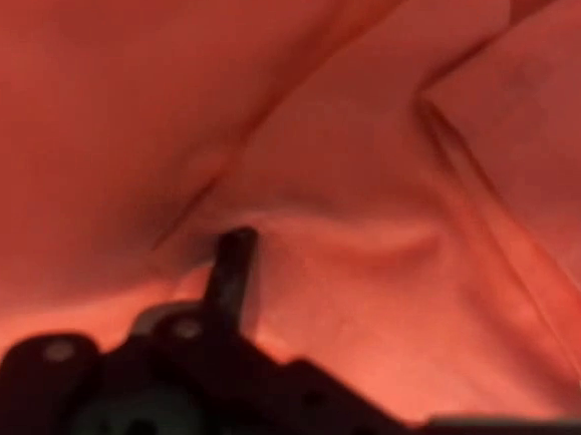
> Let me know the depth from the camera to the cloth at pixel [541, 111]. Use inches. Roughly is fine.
6 inches
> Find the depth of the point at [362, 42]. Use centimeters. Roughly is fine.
14 centimeters
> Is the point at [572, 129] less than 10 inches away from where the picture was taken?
Yes
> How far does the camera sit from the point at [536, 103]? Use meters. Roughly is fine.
0.15 meters
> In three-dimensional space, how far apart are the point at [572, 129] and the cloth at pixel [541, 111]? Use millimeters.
9 millimeters
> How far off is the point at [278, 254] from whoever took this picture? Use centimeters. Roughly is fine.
16 centimeters
